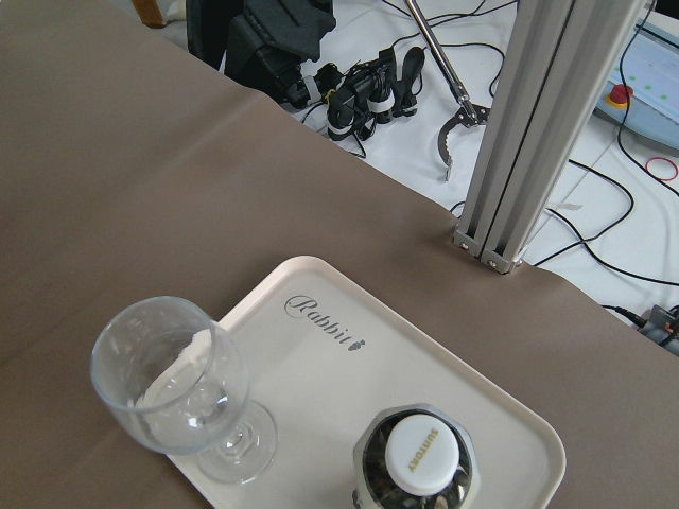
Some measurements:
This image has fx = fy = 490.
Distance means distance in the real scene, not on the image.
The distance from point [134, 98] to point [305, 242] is 344 millimeters.
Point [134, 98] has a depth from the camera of 666 millimeters.
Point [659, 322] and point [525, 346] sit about 201 millimeters from each other.
